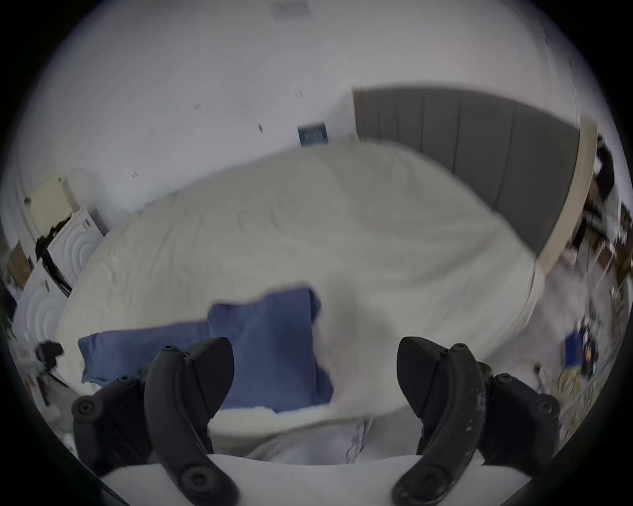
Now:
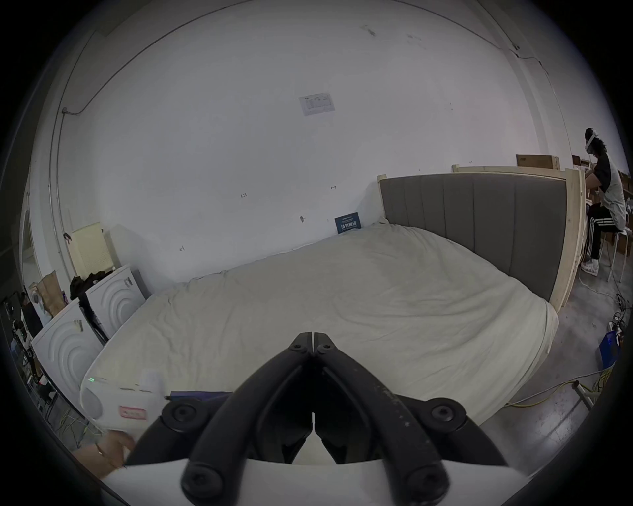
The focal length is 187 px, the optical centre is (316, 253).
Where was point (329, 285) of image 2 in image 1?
[274, 192]
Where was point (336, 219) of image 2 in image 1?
[300, 129]
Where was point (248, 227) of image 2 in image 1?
[200, 140]
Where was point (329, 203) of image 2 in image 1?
[293, 113]
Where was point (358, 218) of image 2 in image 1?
[325, 130]
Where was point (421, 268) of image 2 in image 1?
[384, 181]
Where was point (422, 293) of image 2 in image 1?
[382, 206]
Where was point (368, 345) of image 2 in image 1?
[302, 260]
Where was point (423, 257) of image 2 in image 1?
[390, 170]
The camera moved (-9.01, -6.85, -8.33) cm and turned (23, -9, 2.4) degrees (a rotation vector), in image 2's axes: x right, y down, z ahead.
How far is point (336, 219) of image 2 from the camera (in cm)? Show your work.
Same point in image 1: (300, 129)
Lens distortion: too large to triangulate
Depth by eye ≈ 131.3 cm
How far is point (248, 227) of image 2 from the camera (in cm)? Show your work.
Same point in image 1: (200, 140)
Lens distortion: too large to triangulate
Depth by eye ≈ 125.0 cm
